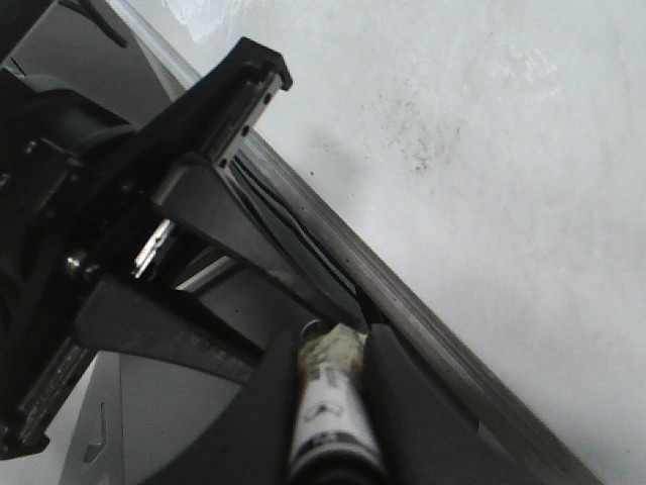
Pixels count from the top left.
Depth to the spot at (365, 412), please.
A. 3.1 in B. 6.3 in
A
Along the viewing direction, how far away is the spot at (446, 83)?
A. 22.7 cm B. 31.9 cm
A
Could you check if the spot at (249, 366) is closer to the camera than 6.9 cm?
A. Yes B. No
B
